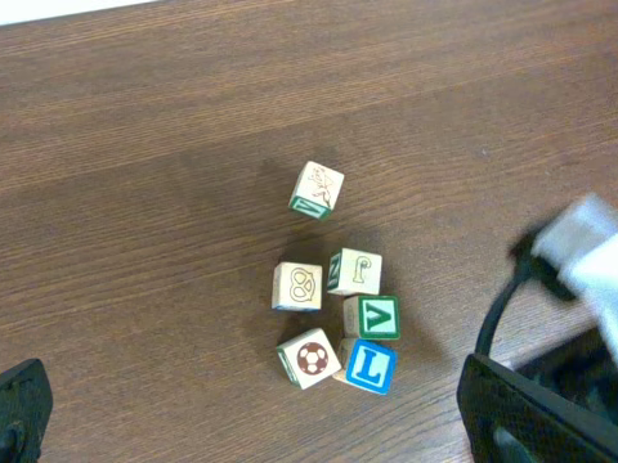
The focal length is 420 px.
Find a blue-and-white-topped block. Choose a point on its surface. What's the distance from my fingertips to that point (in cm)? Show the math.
Where the fingertips would meet: at (253, 380), depth ~ 9.5 cm
Blue-and-white-topped block: at (366, 359), depth ~ 28.3 cm
Forward = object depth - fingertip depth = 28.3 - 9.5 = 18.8 cm
Right of the fingertips ~ 7.4 cm
Down from the fingertips ~ 5.2 cm
Total distance = sqrt(forward**2 + right**2 + down**2) = sqrt(18.8**2 + 7.4**2 + 5.2**2) = 20.9 cm
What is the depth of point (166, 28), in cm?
36.7
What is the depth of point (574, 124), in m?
0.403
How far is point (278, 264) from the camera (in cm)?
32.5
